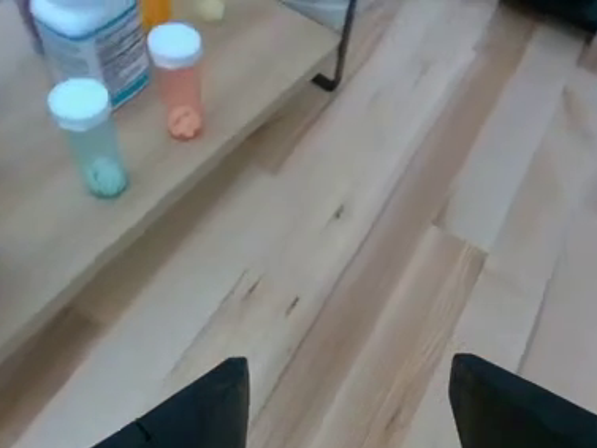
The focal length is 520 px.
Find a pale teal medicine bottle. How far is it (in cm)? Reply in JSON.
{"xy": [78, 97], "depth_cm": 23.5}
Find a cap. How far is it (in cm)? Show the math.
Pixel: (173, 40)
Edge pixels: (148, 45), (201, 45)
Apparent size = 201 - 148 = 53 px
Actual size ~ 2.7 cm
Distance = focal length * actual size / apparent size = 520 * 2.7 / 53 = 26.5 cm
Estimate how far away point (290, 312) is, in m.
0.315
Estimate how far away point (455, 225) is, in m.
0.361
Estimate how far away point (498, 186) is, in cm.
38.3
